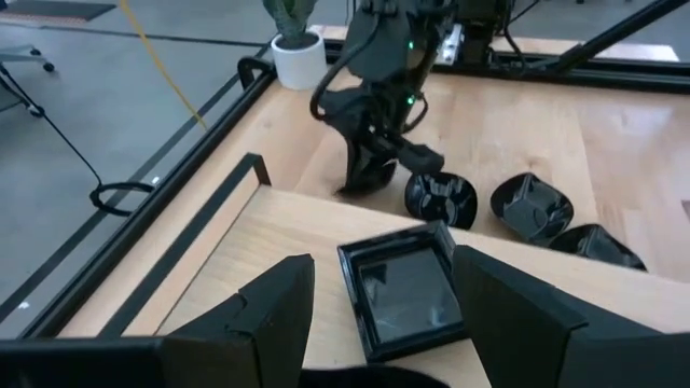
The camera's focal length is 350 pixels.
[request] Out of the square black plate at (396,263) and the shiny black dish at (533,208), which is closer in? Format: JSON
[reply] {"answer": "square black plate"}
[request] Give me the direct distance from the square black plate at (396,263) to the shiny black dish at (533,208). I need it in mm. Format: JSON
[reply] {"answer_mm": 272}
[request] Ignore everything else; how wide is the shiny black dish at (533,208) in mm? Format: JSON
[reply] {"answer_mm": 83}
